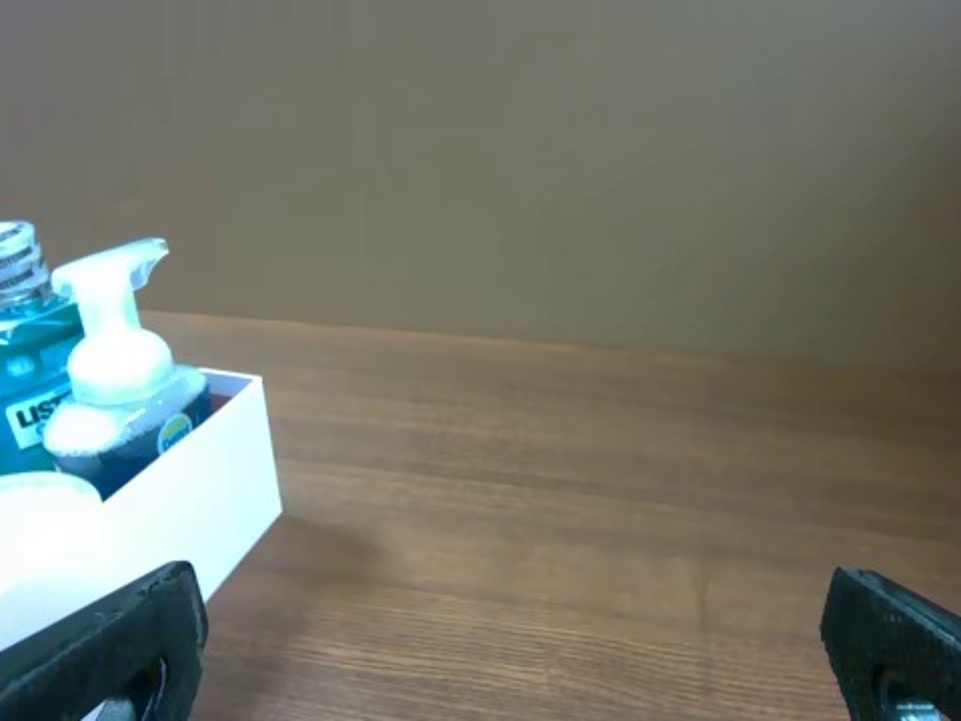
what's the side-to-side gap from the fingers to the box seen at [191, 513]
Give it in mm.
Roughly 161 mm left for the box seen at [191, 513].

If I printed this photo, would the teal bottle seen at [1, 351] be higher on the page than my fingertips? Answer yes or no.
Yes.

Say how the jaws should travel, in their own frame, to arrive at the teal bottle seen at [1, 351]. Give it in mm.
The TCP reaches the teal bottle seen at [1, 351] after a tool-frame translation of 241 mm left, 47 mm down and 192 mm forward.

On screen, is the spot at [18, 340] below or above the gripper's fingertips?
In the image, the spot at [18, 340] is above the gripper's fingertips.

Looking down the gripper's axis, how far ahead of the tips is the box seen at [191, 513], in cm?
Looks like 17.4 cm.

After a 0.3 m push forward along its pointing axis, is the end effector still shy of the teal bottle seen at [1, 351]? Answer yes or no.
No.

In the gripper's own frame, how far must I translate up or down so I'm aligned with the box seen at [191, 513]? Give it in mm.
The up/down move of the end effector in its own frame that lines it up with the box seen at [191, 513] is 122 mm down.

